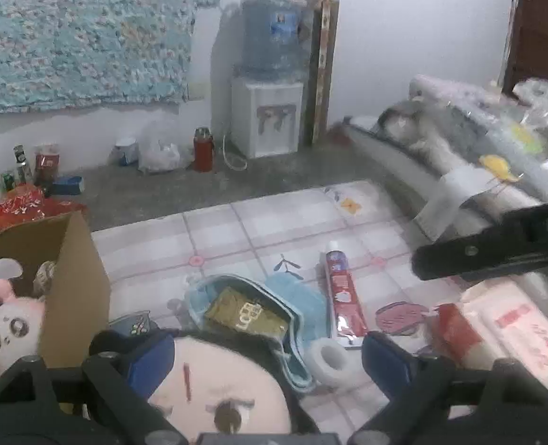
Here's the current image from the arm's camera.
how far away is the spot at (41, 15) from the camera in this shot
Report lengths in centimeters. 106.0 cm.
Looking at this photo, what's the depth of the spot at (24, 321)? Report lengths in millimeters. 256 mm.
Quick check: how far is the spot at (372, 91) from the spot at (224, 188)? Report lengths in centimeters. 105.3 cm.
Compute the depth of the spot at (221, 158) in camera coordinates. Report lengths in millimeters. 1587 mm.
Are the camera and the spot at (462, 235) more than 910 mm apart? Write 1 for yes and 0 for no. 0
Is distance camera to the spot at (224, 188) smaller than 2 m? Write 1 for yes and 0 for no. 1
